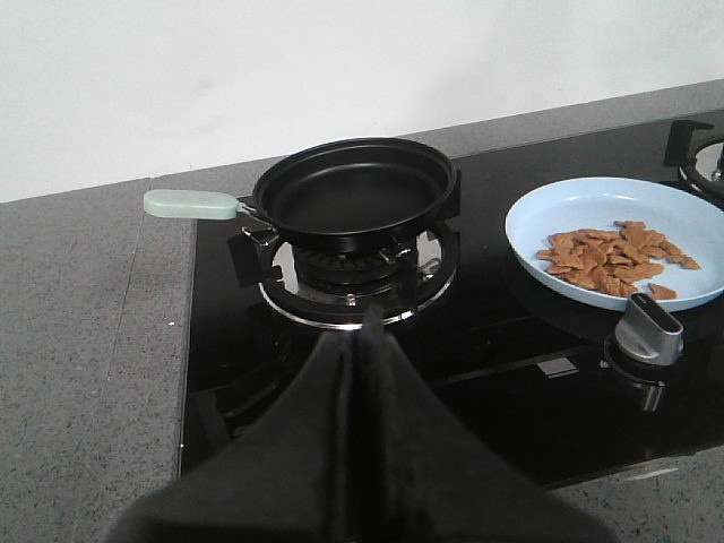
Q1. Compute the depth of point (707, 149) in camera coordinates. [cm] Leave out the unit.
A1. 60.0

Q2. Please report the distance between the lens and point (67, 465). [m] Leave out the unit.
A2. 0.358

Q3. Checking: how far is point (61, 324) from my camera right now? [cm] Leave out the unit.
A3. 47.6

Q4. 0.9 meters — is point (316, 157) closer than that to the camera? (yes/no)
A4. yes

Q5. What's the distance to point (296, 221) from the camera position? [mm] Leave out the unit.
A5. 457

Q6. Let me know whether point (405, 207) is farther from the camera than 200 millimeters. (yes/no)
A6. yes

